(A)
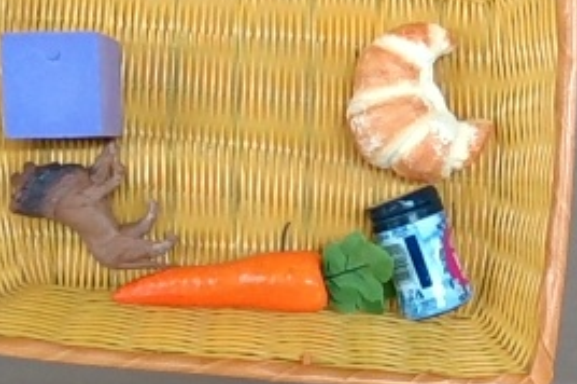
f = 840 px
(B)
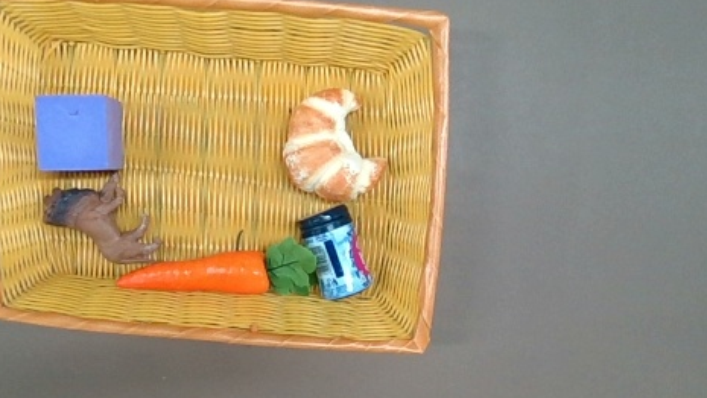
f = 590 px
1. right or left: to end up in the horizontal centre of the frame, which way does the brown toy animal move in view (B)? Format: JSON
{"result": "right"}
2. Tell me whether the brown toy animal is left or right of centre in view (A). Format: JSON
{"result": "left"}
